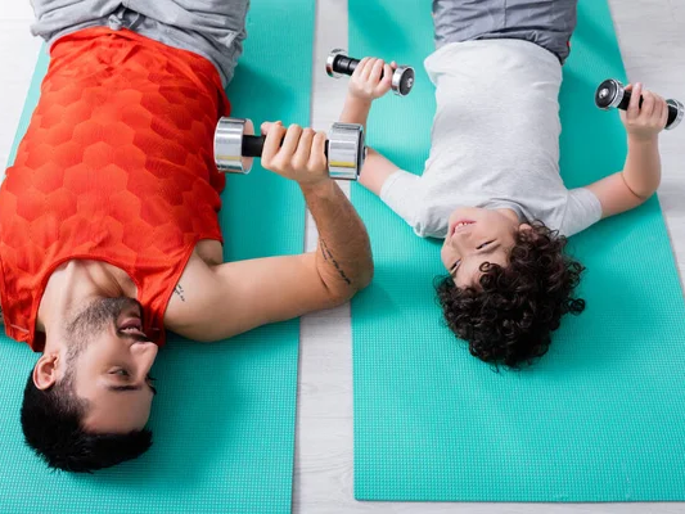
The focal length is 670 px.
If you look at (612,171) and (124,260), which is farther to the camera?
(612,171)

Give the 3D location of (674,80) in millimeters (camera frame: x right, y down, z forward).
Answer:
(987, -526, 2010)

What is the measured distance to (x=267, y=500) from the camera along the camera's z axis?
1.43m

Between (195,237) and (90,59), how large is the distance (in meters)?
0.53

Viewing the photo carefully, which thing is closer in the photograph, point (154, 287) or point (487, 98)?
point (154, 287)

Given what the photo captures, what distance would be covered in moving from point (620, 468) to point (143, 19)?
153 cm

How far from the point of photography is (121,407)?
48.8 inches

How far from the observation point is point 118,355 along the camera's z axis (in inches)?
49.6

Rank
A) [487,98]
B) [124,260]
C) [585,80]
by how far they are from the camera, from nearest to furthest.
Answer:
[124,260] → [487,98] → [585,80]

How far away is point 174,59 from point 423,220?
28.1 inches

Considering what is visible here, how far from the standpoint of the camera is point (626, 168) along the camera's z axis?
1664 mm

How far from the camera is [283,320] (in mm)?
1573

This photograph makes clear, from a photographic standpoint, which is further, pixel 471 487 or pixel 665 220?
pixel 665 220

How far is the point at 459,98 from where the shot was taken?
1653mm

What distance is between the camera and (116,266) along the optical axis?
4.49 feet

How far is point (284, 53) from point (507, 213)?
898mm

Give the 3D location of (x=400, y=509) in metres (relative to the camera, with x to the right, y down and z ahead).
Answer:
(0.12, 0.54, 1.44)

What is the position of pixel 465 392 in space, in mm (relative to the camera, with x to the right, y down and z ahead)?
(284, 312, 1542)

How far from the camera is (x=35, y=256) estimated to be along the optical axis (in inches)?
53.3

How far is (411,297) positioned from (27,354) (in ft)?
3.02

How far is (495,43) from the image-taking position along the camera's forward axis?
1.71 metres

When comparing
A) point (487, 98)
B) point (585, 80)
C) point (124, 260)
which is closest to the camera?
point (124, 260)

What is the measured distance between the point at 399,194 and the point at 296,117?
433mm
